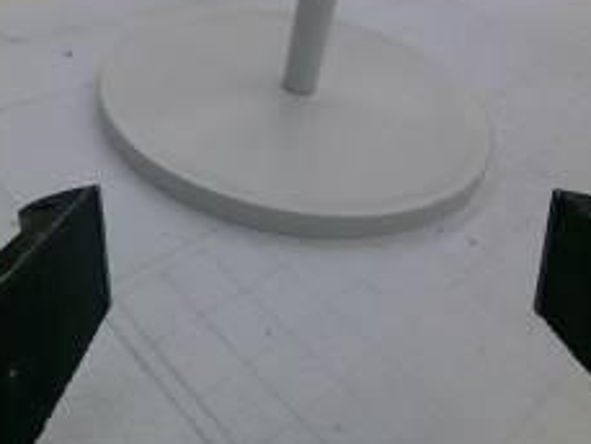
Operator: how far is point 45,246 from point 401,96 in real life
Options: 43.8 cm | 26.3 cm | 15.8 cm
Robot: 26.3 cm
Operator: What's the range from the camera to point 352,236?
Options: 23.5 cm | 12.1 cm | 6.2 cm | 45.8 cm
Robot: 23.5 cm
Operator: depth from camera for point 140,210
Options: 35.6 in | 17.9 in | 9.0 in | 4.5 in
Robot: 9.0 in
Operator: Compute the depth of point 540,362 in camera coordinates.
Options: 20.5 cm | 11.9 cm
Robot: 20.5 cm
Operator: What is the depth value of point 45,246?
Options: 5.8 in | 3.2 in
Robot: 3.2 in
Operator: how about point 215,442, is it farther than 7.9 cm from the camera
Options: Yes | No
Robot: Yes
